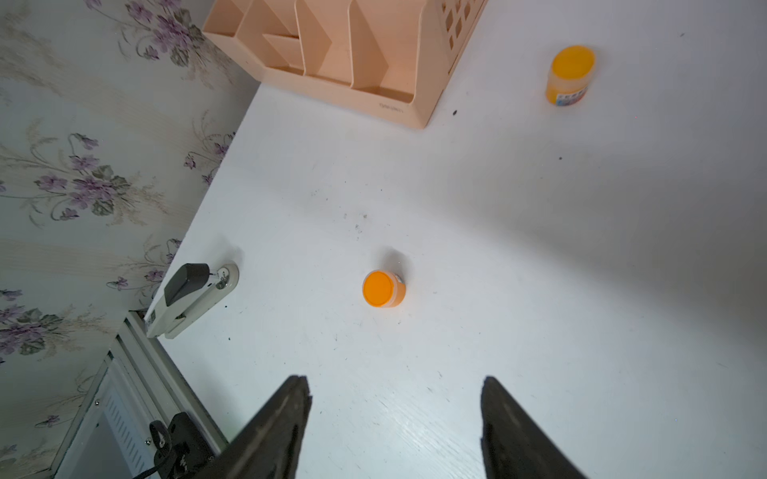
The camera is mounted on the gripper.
**Question:** how should u move the fingers to reach the peach file rack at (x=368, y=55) (side, height, depth)
A rough figure will do. Spell it out.
**Answer:** Twenty-three millimetres to the left; one hundred twenty-four millimetres up; two hundred ninety-two millimetres forward.

**Question:** Give the straight-line distance between the orange lid at (x=379, y=285) and the tool tip. A rough figure will do. Spell it out.
**Answer:** One hundred fifty-seven millimetres.

